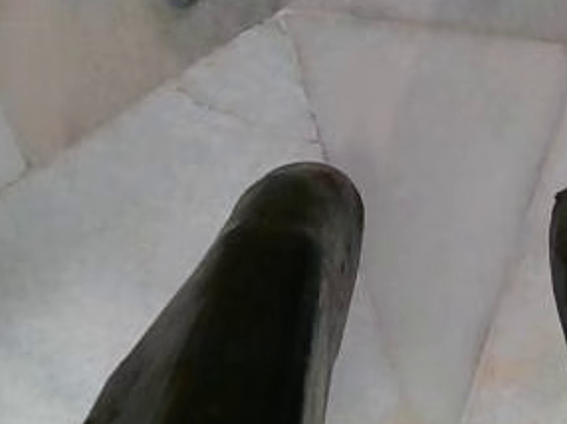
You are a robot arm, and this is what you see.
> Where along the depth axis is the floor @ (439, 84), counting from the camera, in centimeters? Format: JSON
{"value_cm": 63.2}
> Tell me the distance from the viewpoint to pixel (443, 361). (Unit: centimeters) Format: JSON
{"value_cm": 65.0}
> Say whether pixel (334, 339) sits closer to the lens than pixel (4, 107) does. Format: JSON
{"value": true}
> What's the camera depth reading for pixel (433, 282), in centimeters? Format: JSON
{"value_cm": 64.5}
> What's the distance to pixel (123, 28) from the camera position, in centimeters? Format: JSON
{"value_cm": 65.0}
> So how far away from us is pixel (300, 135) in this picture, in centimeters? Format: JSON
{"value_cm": 64.4}
